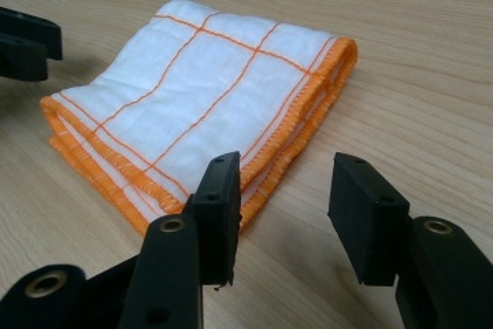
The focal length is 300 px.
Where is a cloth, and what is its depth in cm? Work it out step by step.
Position in the image: (219, 84)
Endpoints: (108, 198), (279, 23)
Size in the image = sqrt((279 - 108)**2 + (198 - 23)**2) = 245 px
Real size ~ 12.9 cm
Depth = focal length * real size / size in the image = 300 * 12.9 / 245 = 15.8 cm
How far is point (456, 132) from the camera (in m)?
0.145
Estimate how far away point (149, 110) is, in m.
0.164
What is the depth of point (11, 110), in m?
0.227
